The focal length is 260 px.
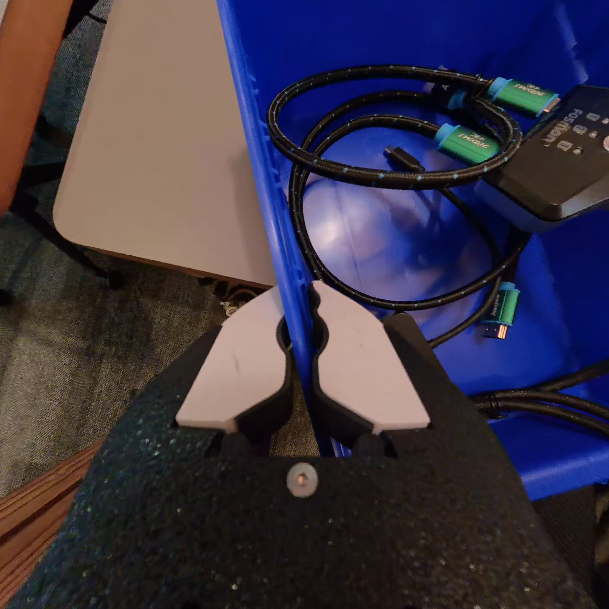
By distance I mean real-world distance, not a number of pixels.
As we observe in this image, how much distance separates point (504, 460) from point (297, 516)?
0.153 ft

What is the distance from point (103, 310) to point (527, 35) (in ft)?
3.71

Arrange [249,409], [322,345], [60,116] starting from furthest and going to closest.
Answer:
[60,116]
[322,345]
[249,409]

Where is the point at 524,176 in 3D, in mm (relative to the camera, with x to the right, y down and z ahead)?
(104, -60, 121)

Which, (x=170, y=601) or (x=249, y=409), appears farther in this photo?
(x=249, y=409)

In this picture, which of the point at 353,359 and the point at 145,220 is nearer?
the point at 353,359

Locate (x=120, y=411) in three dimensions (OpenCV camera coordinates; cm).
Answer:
(-62.6, 36.5, 86.9)

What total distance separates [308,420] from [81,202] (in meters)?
0.85

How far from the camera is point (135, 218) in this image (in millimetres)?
194

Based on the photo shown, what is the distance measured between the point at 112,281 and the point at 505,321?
3.551 feet

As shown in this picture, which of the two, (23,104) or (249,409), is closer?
(249,409)

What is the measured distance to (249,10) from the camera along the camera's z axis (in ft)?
0.43

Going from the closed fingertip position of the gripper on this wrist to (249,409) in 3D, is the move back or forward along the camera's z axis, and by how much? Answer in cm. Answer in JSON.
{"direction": "back", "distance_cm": 7.8}

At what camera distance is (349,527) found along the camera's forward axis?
43mm

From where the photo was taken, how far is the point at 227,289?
1.937 feet

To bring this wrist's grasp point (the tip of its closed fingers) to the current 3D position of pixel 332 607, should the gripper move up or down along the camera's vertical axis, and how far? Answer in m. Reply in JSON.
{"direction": "down", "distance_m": 0.053}

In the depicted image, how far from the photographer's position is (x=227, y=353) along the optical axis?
0.270 ft

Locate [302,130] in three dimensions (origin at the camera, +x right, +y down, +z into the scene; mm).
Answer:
(-2, -135, 198)

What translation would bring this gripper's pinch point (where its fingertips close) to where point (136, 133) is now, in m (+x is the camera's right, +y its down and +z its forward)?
(-0.130, -0.122, 0.056)

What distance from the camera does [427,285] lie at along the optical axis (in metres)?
0.19

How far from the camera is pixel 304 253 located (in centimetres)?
17.1

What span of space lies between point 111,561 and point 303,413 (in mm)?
902

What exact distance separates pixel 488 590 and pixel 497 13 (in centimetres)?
26.6

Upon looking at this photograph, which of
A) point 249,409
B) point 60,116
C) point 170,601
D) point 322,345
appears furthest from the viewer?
point 60,116

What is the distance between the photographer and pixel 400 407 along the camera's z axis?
0.219ft

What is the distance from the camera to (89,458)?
441 millimetres

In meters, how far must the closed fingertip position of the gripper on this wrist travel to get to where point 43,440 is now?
1.22
